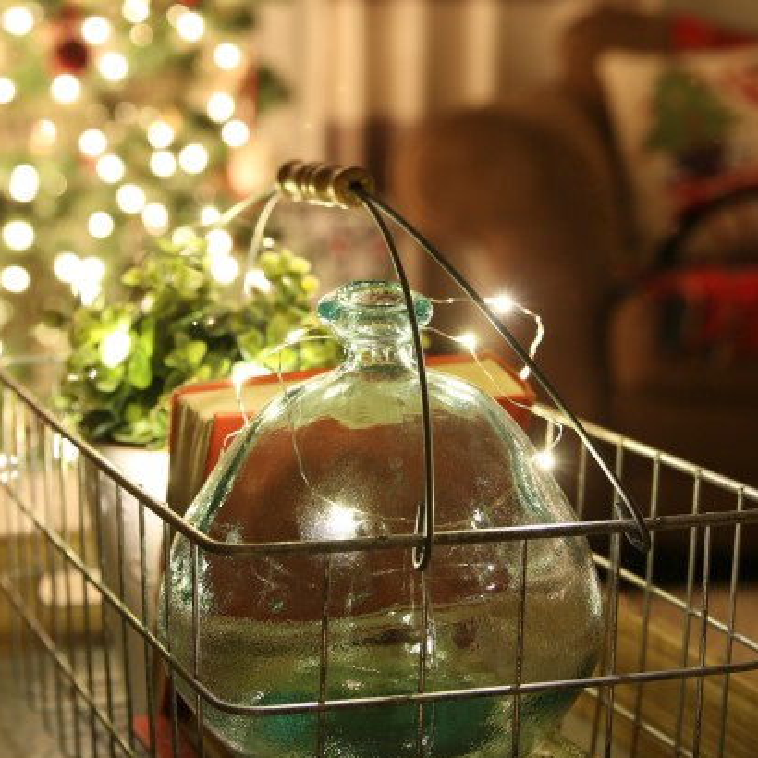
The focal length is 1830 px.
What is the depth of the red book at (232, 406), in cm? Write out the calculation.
Edges: (167, 480), (531, 388)
True span ≈ 20.0 cm
Span in pixels = √((531 − 167)² + (480 − 388)²) = 375 px
Distance = focal length × true span ÷ span in pixels = 1830 × 20.0 ÷ 375 = 97.6 cm
